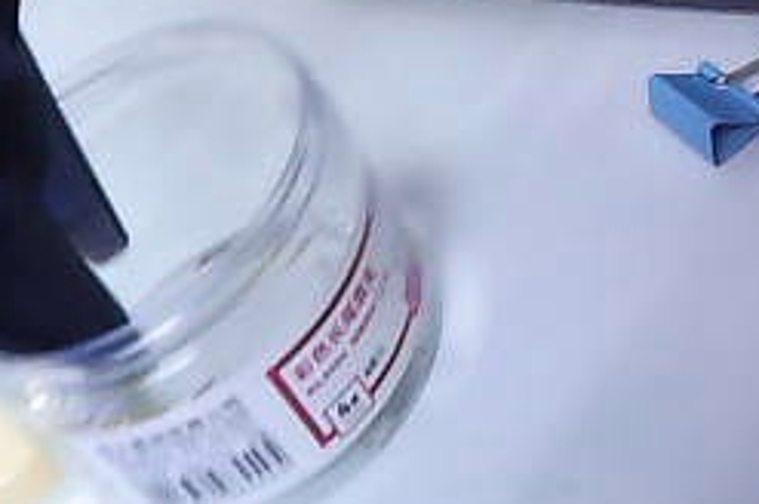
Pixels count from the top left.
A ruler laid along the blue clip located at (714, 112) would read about 2.4 centimeters.
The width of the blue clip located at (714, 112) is 1.7 centimeters.
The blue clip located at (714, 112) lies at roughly 30.6 centimeters from the camera.
